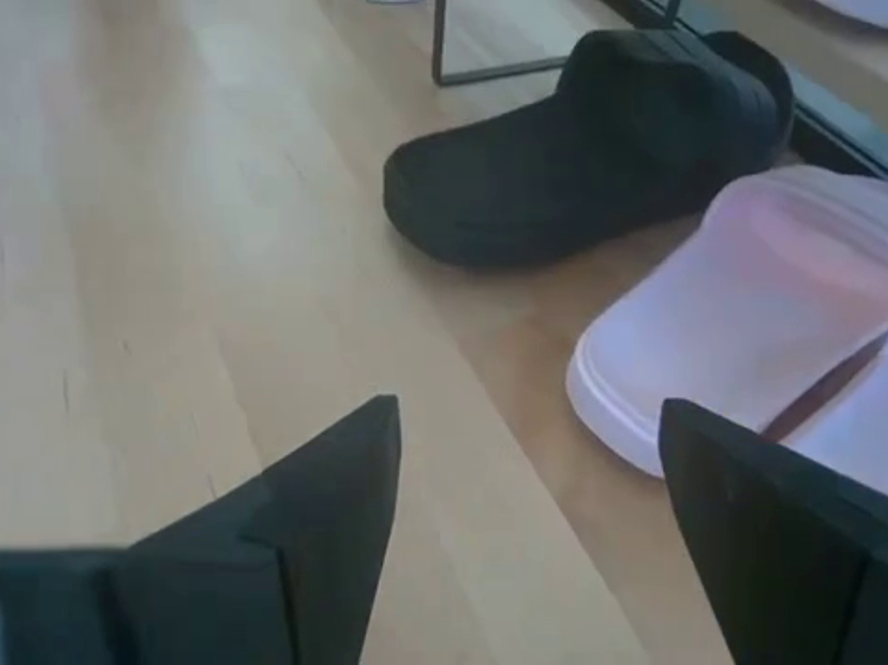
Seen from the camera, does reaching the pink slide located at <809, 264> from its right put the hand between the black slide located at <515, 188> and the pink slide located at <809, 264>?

no

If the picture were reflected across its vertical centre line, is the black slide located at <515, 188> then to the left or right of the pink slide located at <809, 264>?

right

